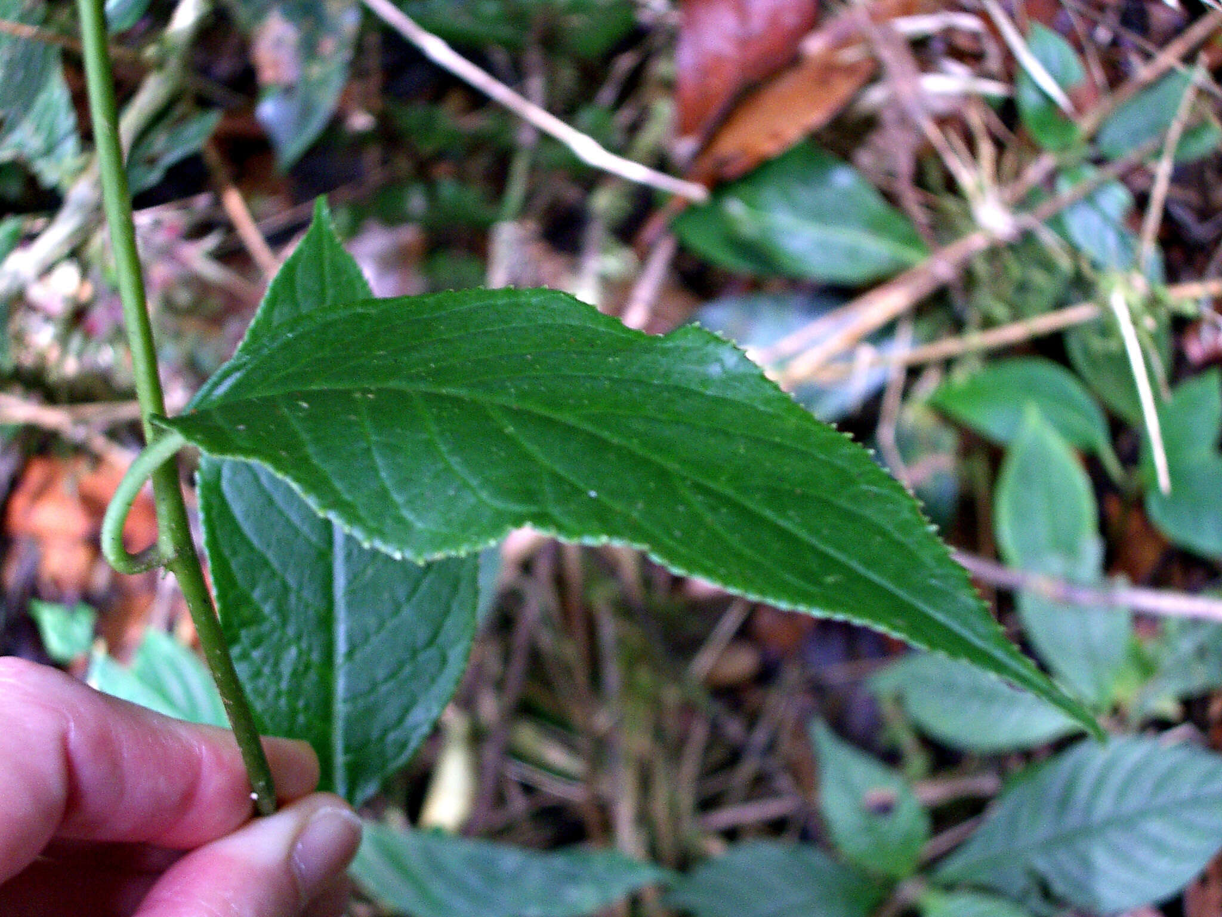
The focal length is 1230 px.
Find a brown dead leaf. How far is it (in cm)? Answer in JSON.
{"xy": [782, 116], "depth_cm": 30.3}
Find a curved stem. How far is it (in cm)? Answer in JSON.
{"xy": [125, 507], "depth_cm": 12.8}
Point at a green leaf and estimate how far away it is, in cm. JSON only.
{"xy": [592, 459], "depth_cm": 12.9}
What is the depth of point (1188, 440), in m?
0.277
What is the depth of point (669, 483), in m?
0.128
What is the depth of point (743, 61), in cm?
30.2
